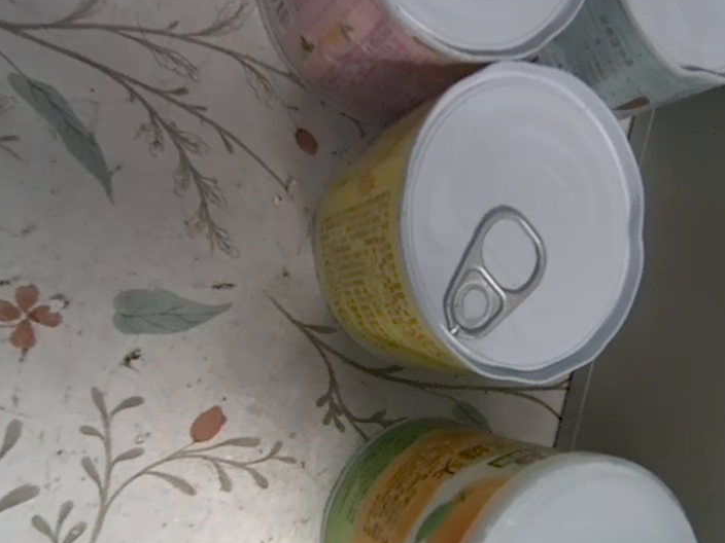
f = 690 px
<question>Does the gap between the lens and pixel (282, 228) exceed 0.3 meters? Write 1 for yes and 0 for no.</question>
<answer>0</answer>
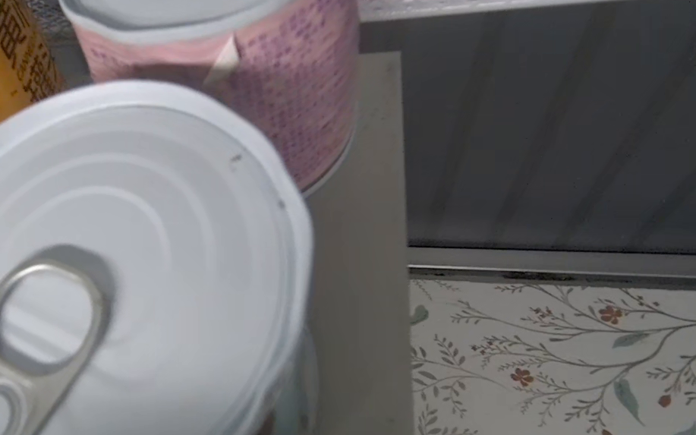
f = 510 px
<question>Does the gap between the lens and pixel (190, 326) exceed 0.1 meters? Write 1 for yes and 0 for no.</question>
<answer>0</answer>
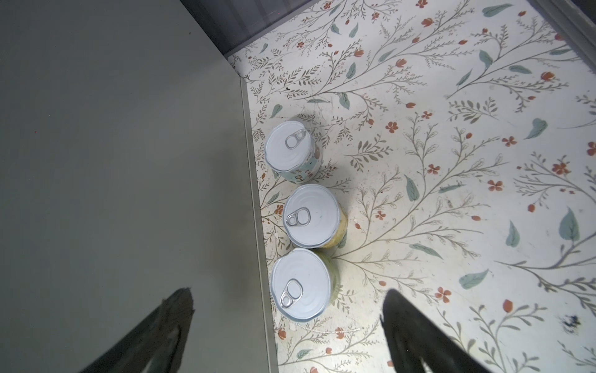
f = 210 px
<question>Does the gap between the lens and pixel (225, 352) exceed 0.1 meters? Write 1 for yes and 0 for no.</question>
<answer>1</answer>
